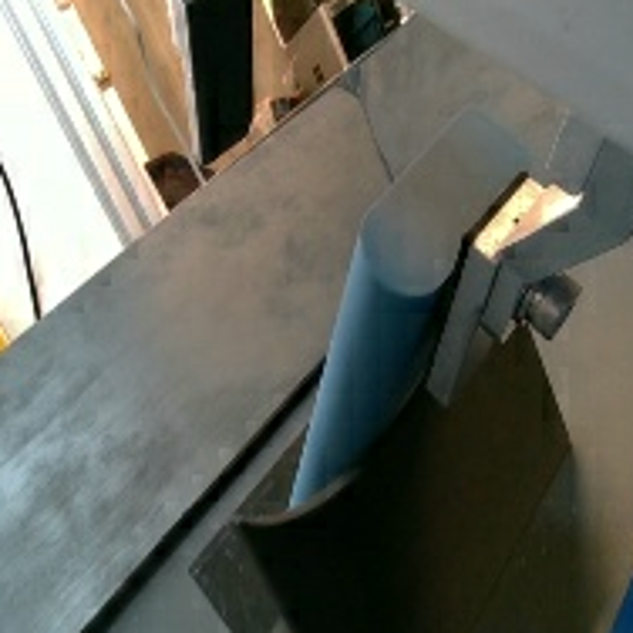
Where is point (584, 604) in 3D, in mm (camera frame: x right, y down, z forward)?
(78, 63, 154)

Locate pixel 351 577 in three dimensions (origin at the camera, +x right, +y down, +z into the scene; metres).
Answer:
(0.010, 0.055, 0.145)

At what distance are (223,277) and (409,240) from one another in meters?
0.36

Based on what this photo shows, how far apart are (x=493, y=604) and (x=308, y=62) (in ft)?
9.62

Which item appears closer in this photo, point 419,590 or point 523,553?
point 419,590

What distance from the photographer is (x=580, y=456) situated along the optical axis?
19.7 cm

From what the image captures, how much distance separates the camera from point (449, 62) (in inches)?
19.04

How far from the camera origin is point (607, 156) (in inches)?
3.51

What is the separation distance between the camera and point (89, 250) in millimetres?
546

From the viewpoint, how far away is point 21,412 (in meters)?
0.38

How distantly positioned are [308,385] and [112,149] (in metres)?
0.29

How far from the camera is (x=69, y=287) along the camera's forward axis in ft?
1.75

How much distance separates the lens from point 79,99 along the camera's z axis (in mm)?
522

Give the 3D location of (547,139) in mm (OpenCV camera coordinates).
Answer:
(160, -92, 376)

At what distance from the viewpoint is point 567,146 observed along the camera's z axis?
9.5 cm

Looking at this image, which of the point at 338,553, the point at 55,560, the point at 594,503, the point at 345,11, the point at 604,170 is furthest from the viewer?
the point at 345,11

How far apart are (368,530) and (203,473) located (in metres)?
0.23

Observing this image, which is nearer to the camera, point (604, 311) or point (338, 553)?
point (338, 553)

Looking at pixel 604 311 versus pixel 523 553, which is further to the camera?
pixel 604 311

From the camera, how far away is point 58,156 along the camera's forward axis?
0.54m

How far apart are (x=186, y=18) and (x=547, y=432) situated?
0.530 feet

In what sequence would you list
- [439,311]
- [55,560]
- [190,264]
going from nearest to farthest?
1. [439,311]
2. [55,560]
3. [190,264]

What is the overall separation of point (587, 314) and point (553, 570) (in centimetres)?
12.5
